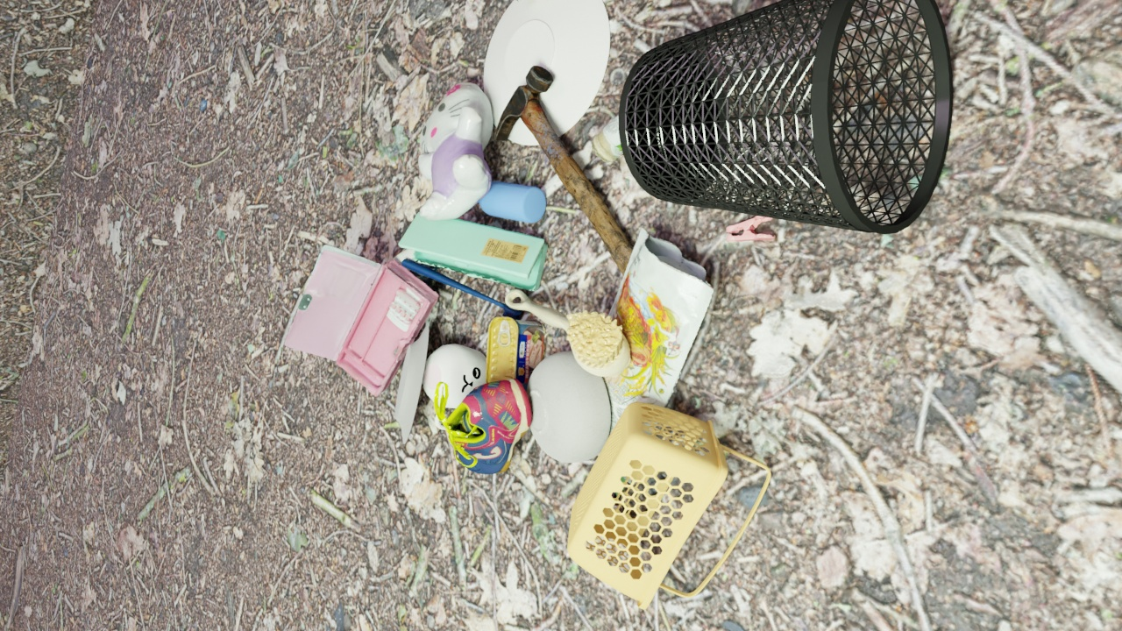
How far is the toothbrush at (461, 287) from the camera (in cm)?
111.0
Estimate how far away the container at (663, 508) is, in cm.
85.8
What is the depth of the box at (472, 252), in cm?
105.6
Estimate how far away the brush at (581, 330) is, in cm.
96.5
